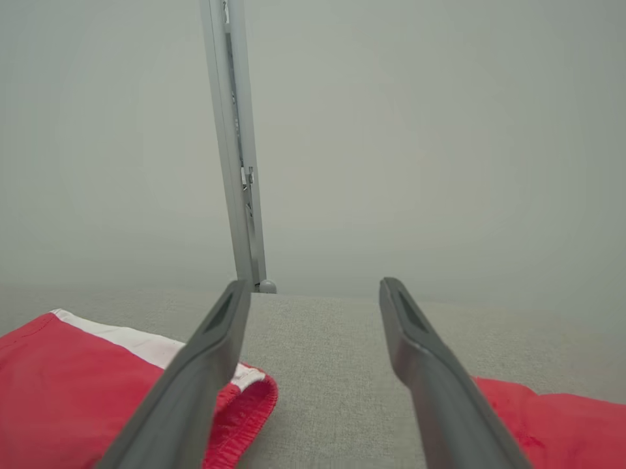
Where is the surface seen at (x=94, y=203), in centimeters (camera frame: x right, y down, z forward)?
(-50.4, -7.1, 72.1)

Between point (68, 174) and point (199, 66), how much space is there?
405mm

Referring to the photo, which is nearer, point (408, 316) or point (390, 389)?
point (408, 316)

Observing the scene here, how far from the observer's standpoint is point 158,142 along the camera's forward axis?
2.143 feet

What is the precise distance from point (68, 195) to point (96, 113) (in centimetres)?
21.2

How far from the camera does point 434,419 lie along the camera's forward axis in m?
0.065

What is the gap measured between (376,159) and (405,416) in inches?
18.05

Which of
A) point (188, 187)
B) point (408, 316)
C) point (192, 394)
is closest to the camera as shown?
point (192, 394)

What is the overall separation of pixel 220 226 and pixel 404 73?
0.468 m

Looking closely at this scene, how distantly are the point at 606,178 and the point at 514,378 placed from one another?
469 mm

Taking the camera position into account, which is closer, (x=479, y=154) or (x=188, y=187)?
(x=479, y=154)

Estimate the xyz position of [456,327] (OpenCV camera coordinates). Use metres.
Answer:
(0.158, 0.104, 0.357)

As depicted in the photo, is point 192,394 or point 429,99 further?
point 429,99

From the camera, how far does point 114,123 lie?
0.654 meters

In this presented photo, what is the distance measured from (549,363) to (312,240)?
17.88 inches

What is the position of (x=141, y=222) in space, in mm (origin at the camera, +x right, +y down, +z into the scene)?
(-394, -27, 720)

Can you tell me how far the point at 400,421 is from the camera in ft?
0.784

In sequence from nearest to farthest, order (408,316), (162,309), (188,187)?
1. (408,316)
2. (162,309)
3. (188,187)

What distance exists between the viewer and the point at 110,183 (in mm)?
699

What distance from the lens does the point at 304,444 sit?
0.728 feet

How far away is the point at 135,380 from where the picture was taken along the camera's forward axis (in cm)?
24.9

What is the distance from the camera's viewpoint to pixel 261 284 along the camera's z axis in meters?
0.734

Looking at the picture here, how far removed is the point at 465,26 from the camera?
510mm
